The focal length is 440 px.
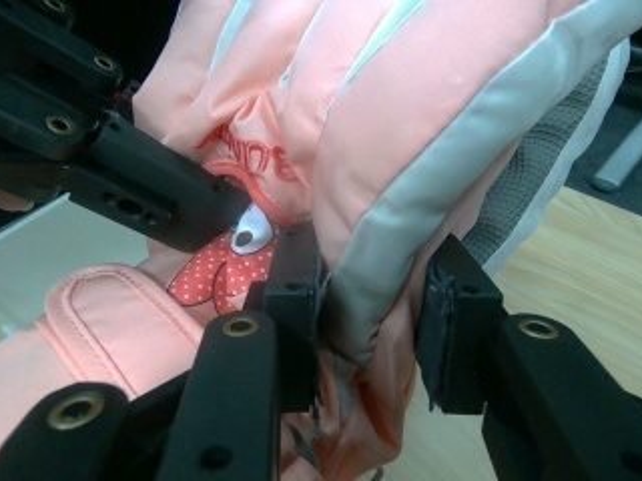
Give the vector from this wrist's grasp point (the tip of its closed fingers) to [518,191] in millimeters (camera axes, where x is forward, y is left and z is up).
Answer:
(14, -49, 21)

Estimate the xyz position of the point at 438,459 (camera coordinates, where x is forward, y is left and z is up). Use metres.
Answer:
(0.299, -0.081, -0.151)

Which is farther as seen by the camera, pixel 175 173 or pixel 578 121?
pixel 578 121

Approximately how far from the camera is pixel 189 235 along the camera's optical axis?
9.6 cm

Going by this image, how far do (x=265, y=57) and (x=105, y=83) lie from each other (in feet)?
0.156

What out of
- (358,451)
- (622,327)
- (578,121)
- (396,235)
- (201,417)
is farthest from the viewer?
(622,327)

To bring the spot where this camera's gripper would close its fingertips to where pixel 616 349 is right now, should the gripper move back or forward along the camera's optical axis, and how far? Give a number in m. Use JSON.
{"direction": "forward", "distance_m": 0.226}

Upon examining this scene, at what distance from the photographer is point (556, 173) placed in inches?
5.04

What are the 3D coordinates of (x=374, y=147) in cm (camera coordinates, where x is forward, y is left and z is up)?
(7.2, -0.9, 1.5)

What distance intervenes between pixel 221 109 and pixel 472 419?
29.8 centimetres

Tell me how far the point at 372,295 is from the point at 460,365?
2.0 centimetres

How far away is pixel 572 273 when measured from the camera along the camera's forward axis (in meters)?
0.388

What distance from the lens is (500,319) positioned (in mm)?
73

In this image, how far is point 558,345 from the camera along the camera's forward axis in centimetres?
6.5

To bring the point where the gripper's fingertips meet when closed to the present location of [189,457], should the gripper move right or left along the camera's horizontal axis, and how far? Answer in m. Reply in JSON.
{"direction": "left", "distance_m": 0.022}

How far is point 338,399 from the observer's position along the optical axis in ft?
0.296

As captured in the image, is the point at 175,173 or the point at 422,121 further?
the point at 175,173

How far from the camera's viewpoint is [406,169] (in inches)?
2.70

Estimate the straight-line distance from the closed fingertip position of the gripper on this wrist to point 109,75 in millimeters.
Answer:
82

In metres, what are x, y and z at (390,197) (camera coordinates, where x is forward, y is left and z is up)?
(0.071, -0.011, 0.007)

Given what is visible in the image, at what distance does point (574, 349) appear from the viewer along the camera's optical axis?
6.4 cm

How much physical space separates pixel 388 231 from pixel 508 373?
0.028 meters

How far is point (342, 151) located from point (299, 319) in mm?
30

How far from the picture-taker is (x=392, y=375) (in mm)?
90

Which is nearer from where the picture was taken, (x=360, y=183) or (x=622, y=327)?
(x=360, y=183)

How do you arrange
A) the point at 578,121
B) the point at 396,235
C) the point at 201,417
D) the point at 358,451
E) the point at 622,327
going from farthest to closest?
1. the point at 622,327
2. the point at 578,121
3. the point at 358,451
4. the point at 396,235
5. the point at 201,417

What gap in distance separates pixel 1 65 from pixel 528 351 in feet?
0.438
